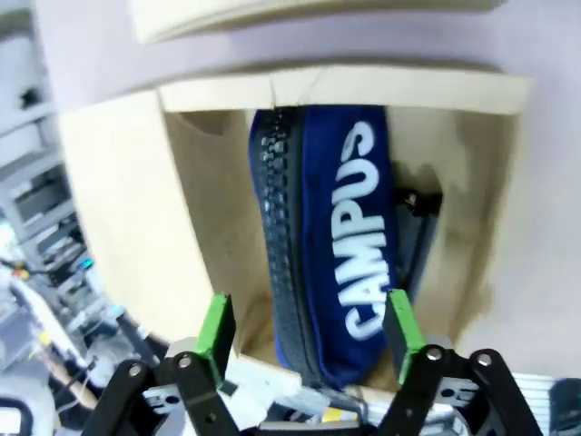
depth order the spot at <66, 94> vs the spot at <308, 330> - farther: the spot at <66, 94>
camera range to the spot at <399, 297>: 0.129 m
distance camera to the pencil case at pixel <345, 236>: 0.197 m
